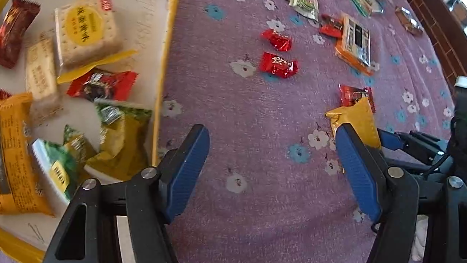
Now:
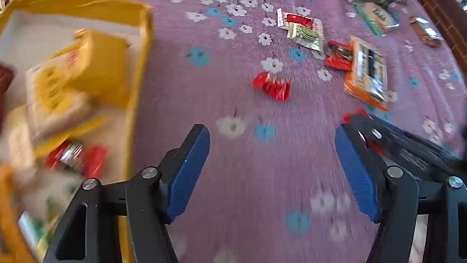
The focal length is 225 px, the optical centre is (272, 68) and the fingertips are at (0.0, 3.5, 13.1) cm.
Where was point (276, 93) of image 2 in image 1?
[280, 46]
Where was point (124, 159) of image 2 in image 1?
[154, 84]
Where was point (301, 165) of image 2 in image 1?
[300, 107]
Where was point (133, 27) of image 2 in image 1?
out of view
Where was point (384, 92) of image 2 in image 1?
[368, 60]
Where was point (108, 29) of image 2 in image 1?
out of view
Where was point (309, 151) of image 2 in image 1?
[306, 97]
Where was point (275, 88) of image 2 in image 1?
[280, 42]
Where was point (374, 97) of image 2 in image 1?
[360, 62]
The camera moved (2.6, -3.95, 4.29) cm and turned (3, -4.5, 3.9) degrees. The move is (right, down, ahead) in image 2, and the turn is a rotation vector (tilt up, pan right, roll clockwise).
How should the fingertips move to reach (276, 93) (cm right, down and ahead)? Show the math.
Same point in image 1: (280, 46)
Lens distortion: small
Without the rotation = (280, 46) rotated by (-3, 4.5, -3.9) degrees = (297, 57)
Shift in y = 57 - 93 = -36 px
Pixels from centre = 57 - 68 = -11 px
Depth = (focal length * move down - pixels from centre * move ahead) / shift = (225 * (-3.95) - (-11) * 4.29) / (-36) = (-888.75 - (-47.19)) / (-36) = -841.56 / (-36) = 23.4 cm
Right of the camera = (x - centre x) * depth / focal length = (276 - 272) * 23.4 / 225 = 0.4 cm
Down from the camera = (y - centre y) * depth / focal length = (93 - 68) * 23.4 / 225 = 2.6 cm
Offset = (right, down, depth) - fingertips = (0.4, 2.6, 23.4) - (0.0, 3.5, 13.1) = (0.4, -0.9, 10.3) cm
Would the fingertips close on that exact spot? no
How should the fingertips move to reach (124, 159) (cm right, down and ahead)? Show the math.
Same point in image 1: (154, 84)
Lens distortion: too large to triangulate
Depth: about 11.3 cm
Right of the camera: about -9.6 cm
Down from the camera: about 5.9 cm
Offset = (right, down, depth) - fingertips = (-9.6, 5.9, 11.3) - (0.0, 3.5, 13.1) = (-9.6, 2.4, -1.8) cm
Would the fingertips close on that exact spot? no
